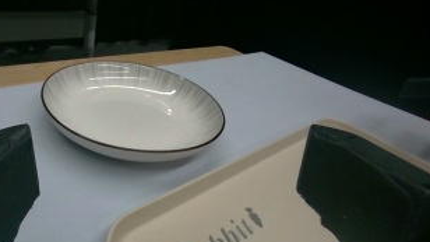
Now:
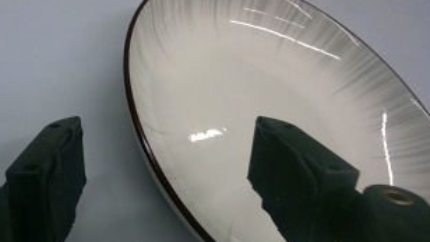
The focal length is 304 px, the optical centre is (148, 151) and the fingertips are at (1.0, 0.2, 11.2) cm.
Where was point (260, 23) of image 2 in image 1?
[122, 82]
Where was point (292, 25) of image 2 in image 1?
[139, 79]
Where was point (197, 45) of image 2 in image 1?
[88, 99]
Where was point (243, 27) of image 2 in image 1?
[113, 86]
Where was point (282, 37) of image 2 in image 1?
[135, 88]
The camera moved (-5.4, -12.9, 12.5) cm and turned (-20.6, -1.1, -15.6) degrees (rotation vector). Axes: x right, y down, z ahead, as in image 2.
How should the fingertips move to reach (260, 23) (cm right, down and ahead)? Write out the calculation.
Same point in image 1: (122, 82)
Lens distortion: small
Corrected for the turn = (122, 82) rotated by (20.6, 1.1, 15.6) degrees = (163, -53)
Parallax in x = 163 − 260 = -97 px
Pixels from centre = 163 − 148 = 15 px
Depth = (focal length × move right − pixels from centre × move ahead) / parallax = (304 × (-5.4) − 15 × 12.5) / (-97) = (-1641.6 − 187.5) / (-97) = -1829.1 / (-97) = 18.9 cm
Right of the camera = (x − centre x) × depth / focal length = (260 − 148) × 18.9 / 304 = 7.0 cm
Down from the camera = (y − centre y) × depth / focal length = (23 − 151) × 18.9 / 304 = -8.0 cm
Offset = (right, down, depth) − fingertips = (7.0, -8.0, 18.9) − (1.0, 0.2, 11.2) = (6.0, -8.2, 7.7) cm
Would closing now pinch that exact spot? no
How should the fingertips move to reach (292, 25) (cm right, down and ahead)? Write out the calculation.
Same point in image 1: (139, 79)
Lens distortion: small
Corrected for the turn = (139, 79) rotated by (20.6, 1.1, 15.6) degrees = (184, -51)
Parallax in x = 184 − 292 = -108 px
Pixels from centre = 184 − 148 = 36 px
Depth = (focal length × move right − pixels from centre × move ahead) / parallax = (304 × (-5.4) − 36 × 12.5) / (-108) = (-1641.6 − 450) / (-108) = -2091.6 / (-108) = 19.4 cm
Right of the camera = (x − centre x) × depth / focal length = (292 − 148) × 19.4 / 304 = 9.2 cm
Down from the camera = (y − centre y) × depth / focal length = (25 − 151) × 19.4 / 304 = -8.0 cm
Offset = (right, down, depth) − fingertips = (9.2, -8.0, 19.4) − (1.0, 0.2, 11.2) = (8.2, -8.2, 8.2) cm
Would closing now pinch that exact spot? no
